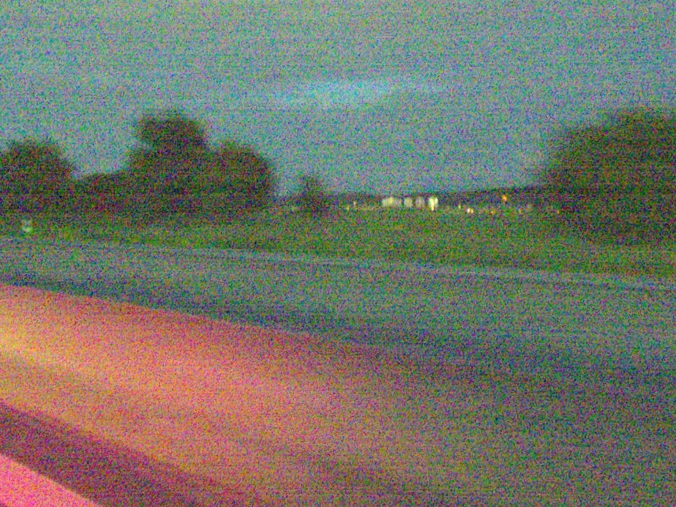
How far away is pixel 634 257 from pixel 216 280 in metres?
17.0

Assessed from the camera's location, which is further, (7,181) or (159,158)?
(7,181)

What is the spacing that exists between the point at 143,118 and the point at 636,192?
31029 millimetres

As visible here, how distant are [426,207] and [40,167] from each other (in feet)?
109

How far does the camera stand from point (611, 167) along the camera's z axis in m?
26.0

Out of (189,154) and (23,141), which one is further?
(23,141)

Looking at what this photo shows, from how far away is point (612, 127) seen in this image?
2647cm

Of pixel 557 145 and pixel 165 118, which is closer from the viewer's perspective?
pixel 557 145

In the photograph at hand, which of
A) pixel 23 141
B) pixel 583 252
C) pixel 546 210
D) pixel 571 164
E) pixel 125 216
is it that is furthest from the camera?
pixel 23 141

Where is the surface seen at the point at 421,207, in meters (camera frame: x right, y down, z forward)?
(4.21, -2.27, 36.89)

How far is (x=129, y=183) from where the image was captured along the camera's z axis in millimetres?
45774

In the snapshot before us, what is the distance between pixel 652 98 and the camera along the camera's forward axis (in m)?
26.5

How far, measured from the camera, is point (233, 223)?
39127 millimetres

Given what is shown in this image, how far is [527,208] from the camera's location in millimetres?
33455

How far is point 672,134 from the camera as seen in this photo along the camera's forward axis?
24.5 m

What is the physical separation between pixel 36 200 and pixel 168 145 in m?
17.3

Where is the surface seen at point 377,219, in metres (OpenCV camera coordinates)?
(1.86, -1.56, 34.53)

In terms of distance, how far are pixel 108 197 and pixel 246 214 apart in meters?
13.9

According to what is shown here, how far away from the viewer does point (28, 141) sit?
59.6 m

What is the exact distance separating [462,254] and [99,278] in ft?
56.5

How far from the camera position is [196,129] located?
150 ft

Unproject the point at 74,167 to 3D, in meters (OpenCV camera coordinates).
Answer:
(-20.75, -6.55, 56.63)

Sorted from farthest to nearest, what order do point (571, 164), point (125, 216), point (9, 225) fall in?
point (9, 225) > point (125, 216) > point (571, 164)
